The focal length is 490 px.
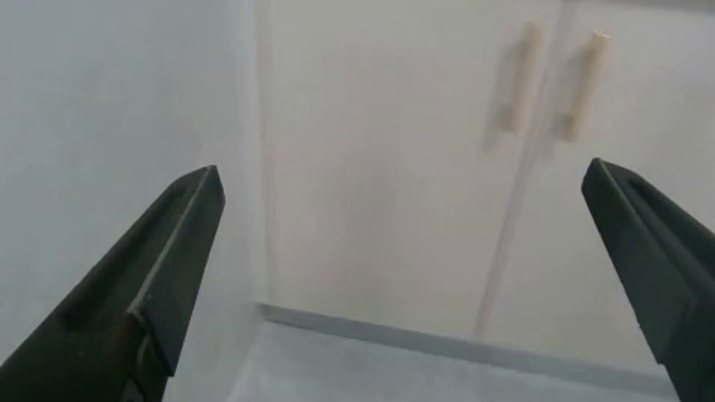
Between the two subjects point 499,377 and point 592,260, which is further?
point 499,377

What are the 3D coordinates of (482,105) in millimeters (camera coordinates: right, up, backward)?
(178, 135, -685)

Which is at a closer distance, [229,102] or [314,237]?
[229,102]

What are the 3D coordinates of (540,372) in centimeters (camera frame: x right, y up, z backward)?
(38.3, -36.3, -99.9)

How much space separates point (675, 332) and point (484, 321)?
33.86 inches

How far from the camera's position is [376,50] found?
2.212 feet

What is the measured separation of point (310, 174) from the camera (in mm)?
802

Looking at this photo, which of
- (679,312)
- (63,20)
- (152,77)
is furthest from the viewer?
(152,77)

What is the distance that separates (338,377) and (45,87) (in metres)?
0.77

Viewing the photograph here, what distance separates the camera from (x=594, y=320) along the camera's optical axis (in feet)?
2.79

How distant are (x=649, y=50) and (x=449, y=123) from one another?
10.75 inches

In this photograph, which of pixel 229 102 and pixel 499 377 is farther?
pixel 499 377

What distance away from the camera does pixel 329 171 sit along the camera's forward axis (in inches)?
31.16

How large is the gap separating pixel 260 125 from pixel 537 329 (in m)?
0.62

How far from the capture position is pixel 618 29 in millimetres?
599

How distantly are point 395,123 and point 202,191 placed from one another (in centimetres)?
62.7

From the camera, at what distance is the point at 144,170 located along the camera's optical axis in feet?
1.79

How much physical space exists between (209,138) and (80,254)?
266mm

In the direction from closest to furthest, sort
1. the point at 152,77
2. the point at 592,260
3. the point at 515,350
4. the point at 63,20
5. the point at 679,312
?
the point at 679,312, the point at 63,20, the point at 152,77, the point at 592,260, the point at 515,350

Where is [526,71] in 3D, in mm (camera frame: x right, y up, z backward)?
(229, 175, -650)

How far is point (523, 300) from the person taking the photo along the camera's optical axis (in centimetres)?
85.9

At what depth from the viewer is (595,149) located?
0.69 metres

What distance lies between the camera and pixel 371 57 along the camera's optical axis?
68.1 centimetres
